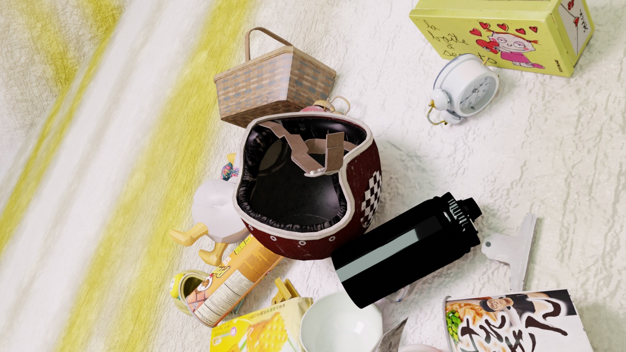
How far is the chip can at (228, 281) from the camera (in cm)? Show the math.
Edges: (266, 247), (196, 318)
Real size parallel to the image plane: about 17.8 cm
Apparent size = sqrt((266 - 196)^2 + (318 - 247)^2) = 100 px
Focal length: about 450 px
Distance = focal length * real size / apparent size = 450 * 17.8 / 100 = 80.1 cm
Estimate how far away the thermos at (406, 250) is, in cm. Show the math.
Edges: (341, 283), (480, 209)
Real size parallel to the image plane: about 20.9 cm
Apparent size = sqrt((480 - 341)^2 + (283 - 209)^2) = 157 px
Distance = focal length * real size / apparent size = 450 * 20.9 / 157 = 59.9 cm
